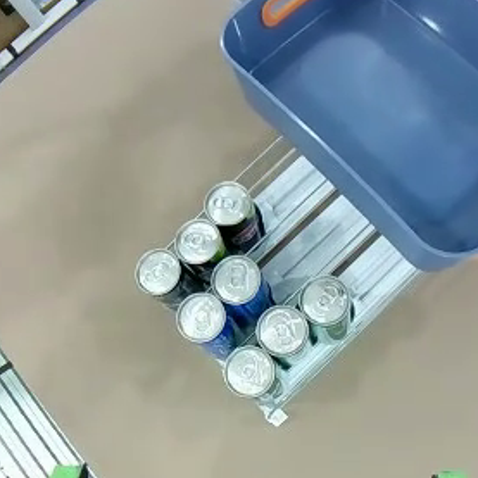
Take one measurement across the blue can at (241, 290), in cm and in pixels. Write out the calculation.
Physical span ≈ 4.6 cm
Opposite edges: (223, 302), (261, 278)
Apparent span = √((261 − 223)² + (302 − 278)²) = 45 px
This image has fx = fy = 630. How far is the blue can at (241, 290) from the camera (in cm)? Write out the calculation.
Depth = focal length × physical span ÷ apparent span = 630 × 4.6 ÷ 45 = 64.4 cm
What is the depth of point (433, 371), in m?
0.72
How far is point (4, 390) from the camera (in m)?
0.95
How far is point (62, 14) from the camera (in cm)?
189.4
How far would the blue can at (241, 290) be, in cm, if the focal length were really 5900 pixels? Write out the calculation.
Depth = focal length × physical span ÷ apparent span = 5900 × 4.6 ÷ 45 = 603.1 cm
